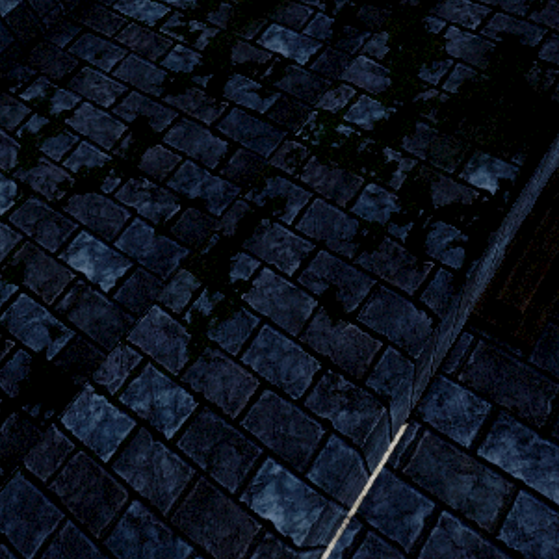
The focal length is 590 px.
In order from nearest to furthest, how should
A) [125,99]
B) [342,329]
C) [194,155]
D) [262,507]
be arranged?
[262,507]
[342,329]
[194,155]
[125,99]

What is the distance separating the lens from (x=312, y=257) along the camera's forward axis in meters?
2.35

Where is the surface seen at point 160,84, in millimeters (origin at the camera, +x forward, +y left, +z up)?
(3249, 640, 1079)

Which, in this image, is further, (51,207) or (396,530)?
(51,207)

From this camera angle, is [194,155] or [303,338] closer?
[303,338]

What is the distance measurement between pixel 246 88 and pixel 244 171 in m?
0.53

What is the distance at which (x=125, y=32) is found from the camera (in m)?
3.46

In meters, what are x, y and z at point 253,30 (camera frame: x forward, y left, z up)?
(3.29, 0.14, 1.42)

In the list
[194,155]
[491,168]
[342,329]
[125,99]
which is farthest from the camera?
[125,99]

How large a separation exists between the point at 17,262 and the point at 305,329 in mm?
1546

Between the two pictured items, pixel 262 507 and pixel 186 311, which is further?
pixel 186 311

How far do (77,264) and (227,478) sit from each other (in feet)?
4.39

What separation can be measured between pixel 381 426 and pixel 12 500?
1.33 meters

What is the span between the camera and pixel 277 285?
2334 mm

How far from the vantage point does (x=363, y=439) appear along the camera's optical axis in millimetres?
2085

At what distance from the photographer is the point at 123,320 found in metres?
2.73

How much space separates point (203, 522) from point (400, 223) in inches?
50.7

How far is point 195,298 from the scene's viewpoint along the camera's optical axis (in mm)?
2379

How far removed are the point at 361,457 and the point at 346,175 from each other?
1.12m

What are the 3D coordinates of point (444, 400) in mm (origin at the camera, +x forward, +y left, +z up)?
(2048, -578, -411)

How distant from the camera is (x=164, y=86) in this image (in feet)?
10.6

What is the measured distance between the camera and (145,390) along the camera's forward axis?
227cm

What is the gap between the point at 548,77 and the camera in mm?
2474
